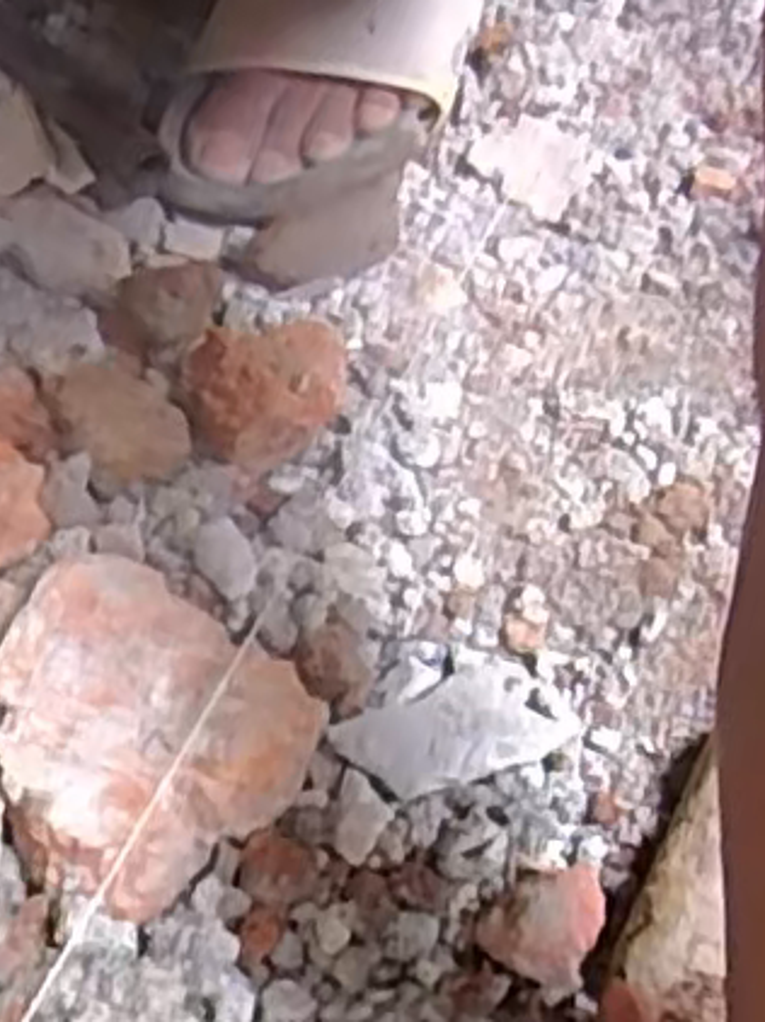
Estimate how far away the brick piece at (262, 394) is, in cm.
46.2
